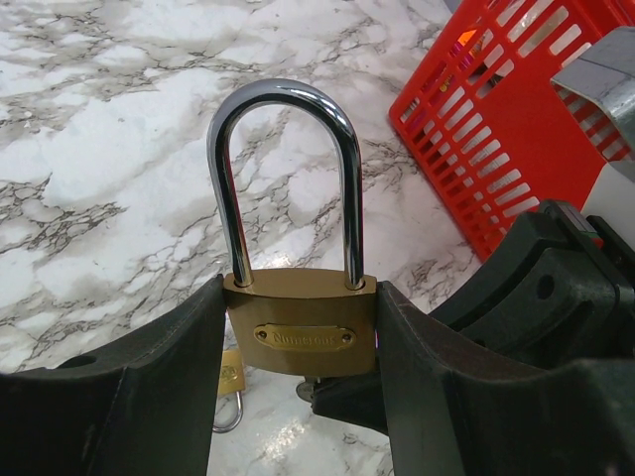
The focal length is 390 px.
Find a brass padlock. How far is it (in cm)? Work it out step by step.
Pixel: (301, 321)
Opposite edges: (225, 237), (361, 220)
Size in pixels = √((361 - 225)² + (237 - 220)²) = 137 px
True size ≈ 4.5 cm
Distance = focal length × true size / size in pixels = 390 × 4.5 / 137 = 12.8 cm
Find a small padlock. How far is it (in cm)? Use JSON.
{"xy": [232, 372], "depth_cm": 28.9}
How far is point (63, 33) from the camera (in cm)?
33.1
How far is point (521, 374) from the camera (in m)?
0.069
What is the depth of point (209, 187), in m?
0.342
